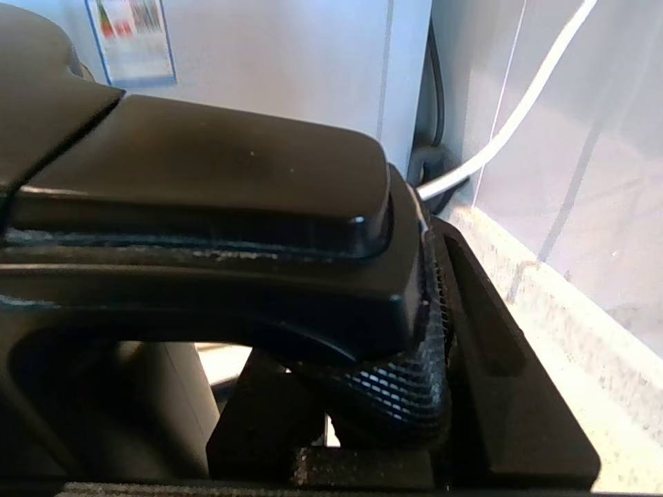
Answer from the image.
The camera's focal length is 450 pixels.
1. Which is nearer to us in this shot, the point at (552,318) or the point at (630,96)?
point at (630,96)
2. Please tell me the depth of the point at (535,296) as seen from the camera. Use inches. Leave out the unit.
15.3
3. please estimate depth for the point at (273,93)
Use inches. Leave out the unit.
14.1
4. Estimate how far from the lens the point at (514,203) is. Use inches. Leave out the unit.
16.0
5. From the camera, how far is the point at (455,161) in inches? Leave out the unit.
17.6
